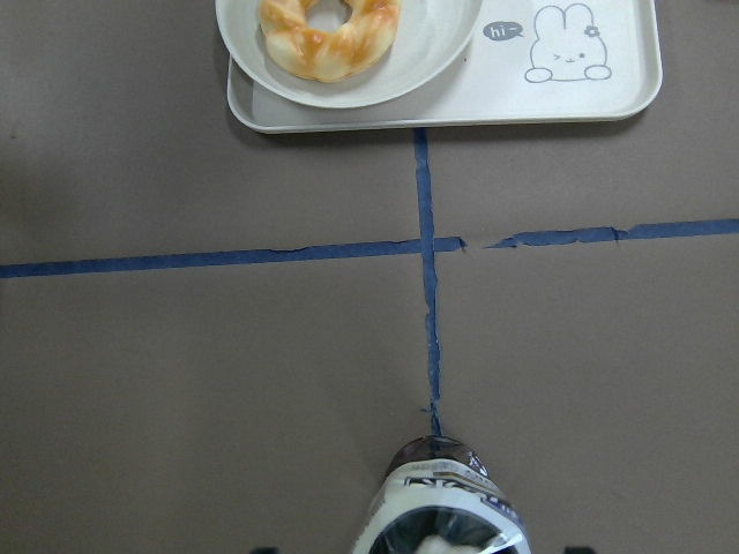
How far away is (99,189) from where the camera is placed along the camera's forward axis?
40.7 centimetres

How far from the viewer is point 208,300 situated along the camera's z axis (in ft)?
1.246

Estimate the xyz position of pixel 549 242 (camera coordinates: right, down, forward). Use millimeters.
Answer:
(121, -22, 363)

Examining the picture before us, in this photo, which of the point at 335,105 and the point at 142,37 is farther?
the point at 142,37

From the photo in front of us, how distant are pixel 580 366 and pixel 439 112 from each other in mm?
201

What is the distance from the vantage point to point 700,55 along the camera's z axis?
37.9 centimetres

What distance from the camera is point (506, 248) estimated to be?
0.365 meters

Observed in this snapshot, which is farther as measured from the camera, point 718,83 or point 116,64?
point 116,64

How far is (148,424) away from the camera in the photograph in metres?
0.367

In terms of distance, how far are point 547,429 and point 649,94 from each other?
9.41 inches

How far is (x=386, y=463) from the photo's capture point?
0.345m

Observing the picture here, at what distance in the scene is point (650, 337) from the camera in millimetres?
344

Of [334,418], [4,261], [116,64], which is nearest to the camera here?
[334,418]

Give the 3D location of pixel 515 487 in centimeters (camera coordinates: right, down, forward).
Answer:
(9.0, 13.3, 33.4)

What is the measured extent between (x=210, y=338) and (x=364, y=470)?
13.8 cm

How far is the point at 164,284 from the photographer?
386 mm

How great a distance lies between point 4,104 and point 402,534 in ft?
1.516

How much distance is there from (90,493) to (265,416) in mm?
130

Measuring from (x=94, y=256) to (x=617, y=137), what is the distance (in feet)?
1.269

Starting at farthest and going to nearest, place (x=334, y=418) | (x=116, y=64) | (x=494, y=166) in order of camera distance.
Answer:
(x=116, y=64) → (x=494, y=166) → (x=334, y=418)

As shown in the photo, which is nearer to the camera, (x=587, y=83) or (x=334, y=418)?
(x=334, y=418)

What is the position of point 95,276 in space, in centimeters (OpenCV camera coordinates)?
(-20.3, 0.1, 39.3)

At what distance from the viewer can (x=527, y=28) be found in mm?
396
